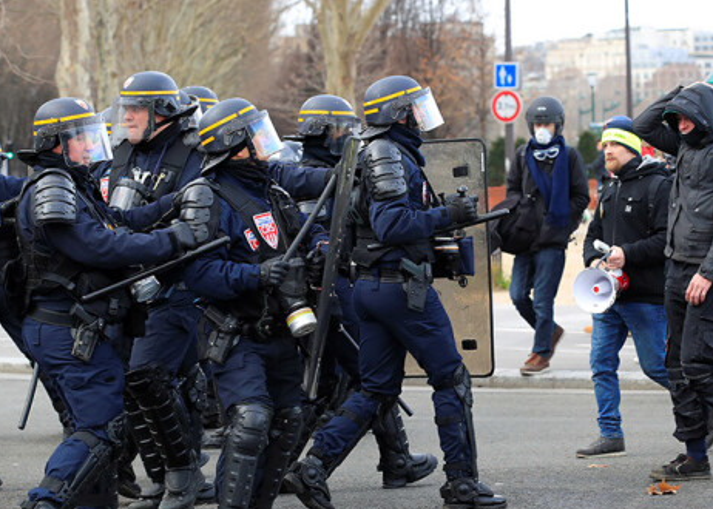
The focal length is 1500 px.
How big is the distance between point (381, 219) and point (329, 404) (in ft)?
6.63

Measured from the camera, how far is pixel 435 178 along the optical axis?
9773 mm

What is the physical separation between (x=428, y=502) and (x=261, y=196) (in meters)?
1.87

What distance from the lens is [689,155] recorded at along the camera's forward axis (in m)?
7.42

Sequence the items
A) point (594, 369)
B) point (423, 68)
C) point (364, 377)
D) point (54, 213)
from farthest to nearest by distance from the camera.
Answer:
point (423, 68), point (594, 369), point (364, 377), point (54, 213)

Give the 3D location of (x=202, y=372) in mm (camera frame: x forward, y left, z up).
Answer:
(7805, 797, -613)

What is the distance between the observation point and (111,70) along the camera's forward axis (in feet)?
109

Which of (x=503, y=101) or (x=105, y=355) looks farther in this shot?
(x=503, y=101)

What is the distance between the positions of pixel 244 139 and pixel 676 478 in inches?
115

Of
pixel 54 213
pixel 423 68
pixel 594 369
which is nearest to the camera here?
pixel 54 213

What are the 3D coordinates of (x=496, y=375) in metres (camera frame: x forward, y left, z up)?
(11.75, -1.10, -0.95)

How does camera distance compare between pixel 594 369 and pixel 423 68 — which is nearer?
pixel 594 369

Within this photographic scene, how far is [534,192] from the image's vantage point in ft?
37.5

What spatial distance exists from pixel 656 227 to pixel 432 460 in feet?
5.79

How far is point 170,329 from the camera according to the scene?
282 inches

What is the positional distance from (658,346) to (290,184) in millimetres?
2229

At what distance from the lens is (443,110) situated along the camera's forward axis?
45310mm

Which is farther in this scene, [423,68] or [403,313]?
[423,68]

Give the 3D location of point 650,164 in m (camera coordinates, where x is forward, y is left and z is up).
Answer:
(8.23, -1.63, 0.50)

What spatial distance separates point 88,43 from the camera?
26435 millimetres

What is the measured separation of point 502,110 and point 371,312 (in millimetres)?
15205

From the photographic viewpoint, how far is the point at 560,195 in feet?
37.1

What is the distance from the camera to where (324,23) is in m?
24.9
